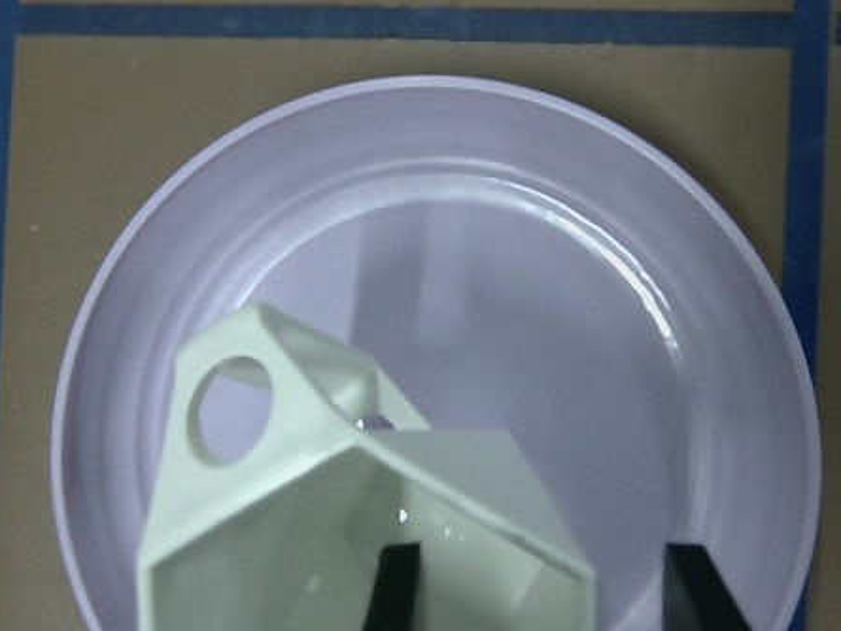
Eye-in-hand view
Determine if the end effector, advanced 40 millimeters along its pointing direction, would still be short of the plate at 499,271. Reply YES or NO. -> YES
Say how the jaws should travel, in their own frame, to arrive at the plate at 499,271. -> left: 8 millimeters / up: 49 millimeters / forward: 87 millimeters
